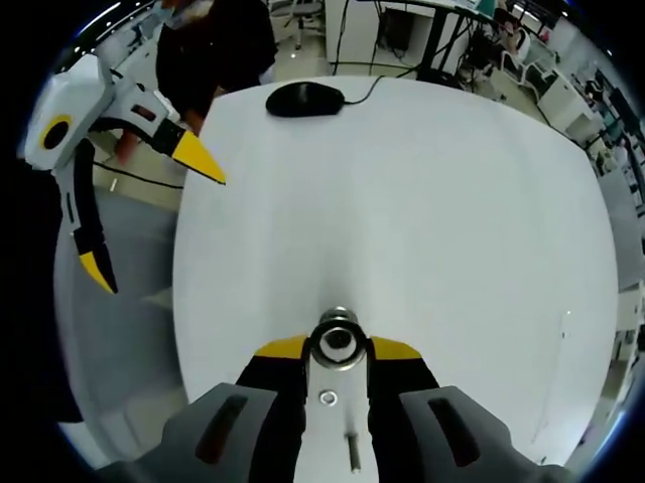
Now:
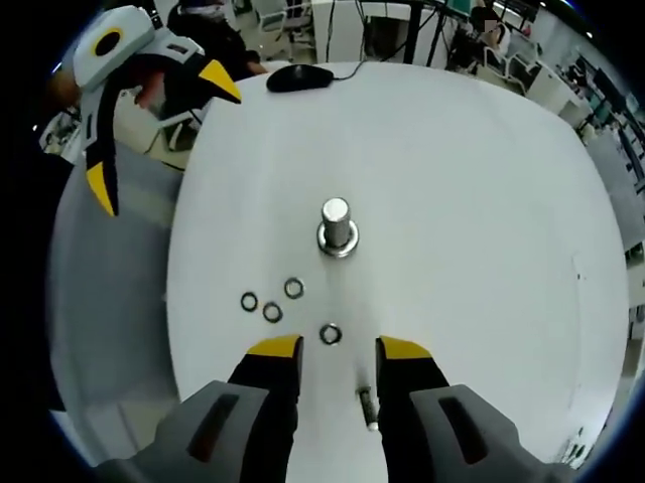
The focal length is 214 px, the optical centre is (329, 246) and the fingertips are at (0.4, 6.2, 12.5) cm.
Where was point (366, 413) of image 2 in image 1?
[352, 457]
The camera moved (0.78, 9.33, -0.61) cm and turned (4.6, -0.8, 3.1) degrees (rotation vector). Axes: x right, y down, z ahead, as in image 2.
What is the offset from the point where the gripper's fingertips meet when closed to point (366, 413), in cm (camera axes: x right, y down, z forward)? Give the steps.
Same point in image 1: (352, 457)
Lens distortion: too large to triangulate
Depth ~ 13.6 cm
Right of the camera ~ 3.0 cm
Down from the camera ~ 13.9 cm
Offset = (right, down, depth) - fingertips = (3.0, 13.9, 13.6) - (0.4, 6.2, 12.5) = (2.6, 7.7, 1.1) cm
Would closing now pinch that exact spot? no
